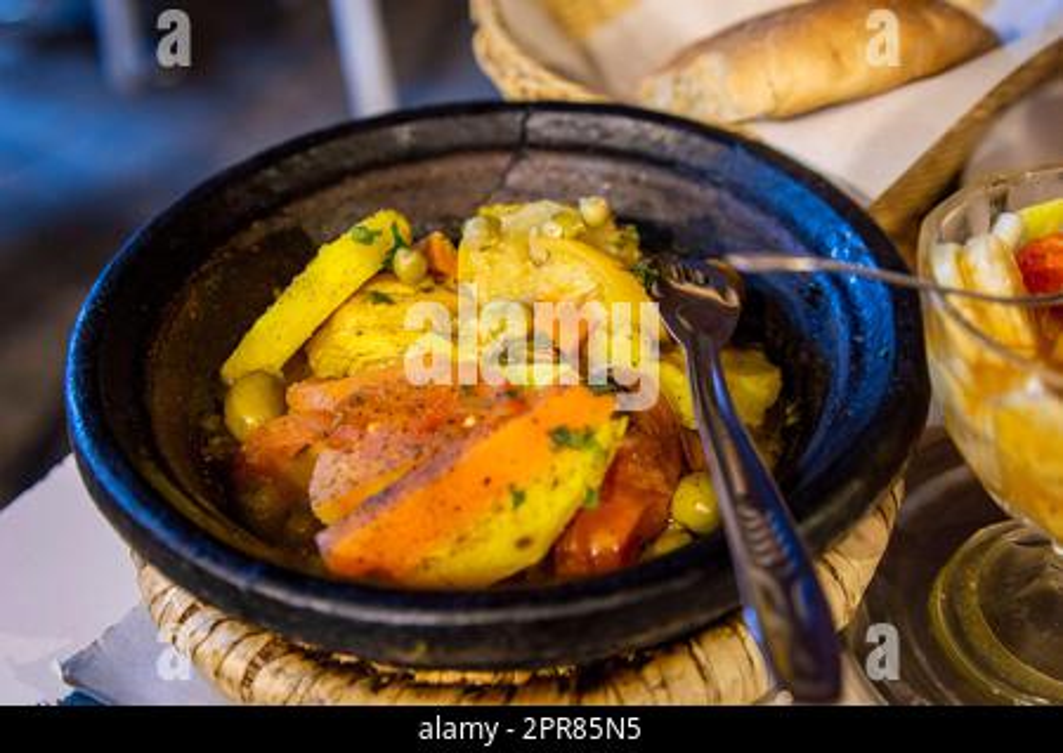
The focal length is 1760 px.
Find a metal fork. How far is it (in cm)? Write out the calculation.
Position in the image: (750, 489)
Opposite edges: (674, 258), (816, 702)
Apparent size = √((816 − 674)² + (702 − 258)²) = 466 px
Actual size ≈ 11.7 cm
Distance = focal length × actual size ÷ apparent size = 1760 × 11.7 ÷ 466 = 44.2 cm
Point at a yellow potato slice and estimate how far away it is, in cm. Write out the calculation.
Position in the image: (317, 293)
Opposite edges: (225, 381), (400, 215)
Apparent size = √((400 − 225)² + (381 − 215)²) = 241 px
Actual size ≈ 7.7 cm
Distance = focal length × actual size ÷ apparent size = 1760 × 7.7 ÷ 241 = 56.2 cm
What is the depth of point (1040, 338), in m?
0.483
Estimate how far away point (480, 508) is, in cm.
46.8
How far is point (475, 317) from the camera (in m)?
0.555
